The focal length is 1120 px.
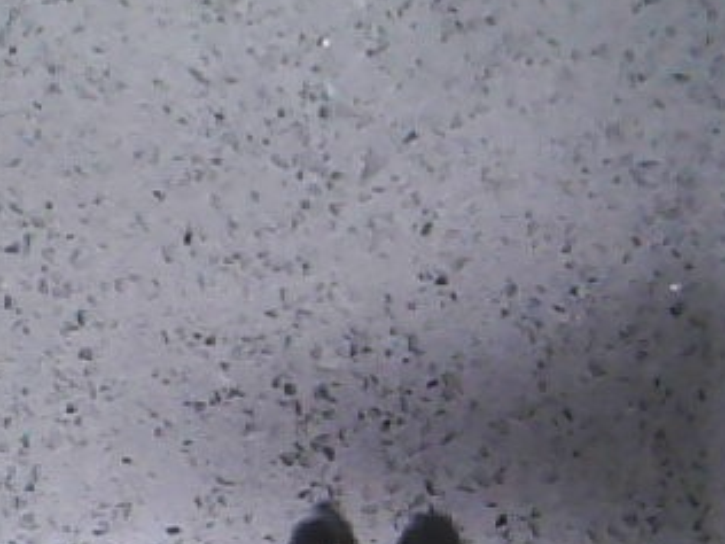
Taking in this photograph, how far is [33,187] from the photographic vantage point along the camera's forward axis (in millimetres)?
228

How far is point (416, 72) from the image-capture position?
232 mm

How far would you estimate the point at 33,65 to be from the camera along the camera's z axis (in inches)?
9.09

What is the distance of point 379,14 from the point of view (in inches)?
9.19

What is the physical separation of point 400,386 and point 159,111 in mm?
75

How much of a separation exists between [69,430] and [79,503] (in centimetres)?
1.5

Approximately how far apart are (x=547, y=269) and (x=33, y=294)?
0.104 metres

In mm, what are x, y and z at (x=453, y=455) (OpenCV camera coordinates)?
(18, 37, 225)

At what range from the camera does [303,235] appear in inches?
9.00

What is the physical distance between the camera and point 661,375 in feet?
0.745

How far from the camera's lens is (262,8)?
0.765ft

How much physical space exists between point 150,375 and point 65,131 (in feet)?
0.172

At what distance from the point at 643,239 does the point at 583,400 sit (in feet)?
0.115

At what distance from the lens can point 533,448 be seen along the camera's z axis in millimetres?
225

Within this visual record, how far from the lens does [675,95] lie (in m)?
0.233

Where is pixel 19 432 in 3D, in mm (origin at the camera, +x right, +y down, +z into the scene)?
(-68, 32, 224)

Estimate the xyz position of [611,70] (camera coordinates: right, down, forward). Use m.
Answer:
(0.051, -0.042, 0.233)

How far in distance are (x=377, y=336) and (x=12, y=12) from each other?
0.100 metres
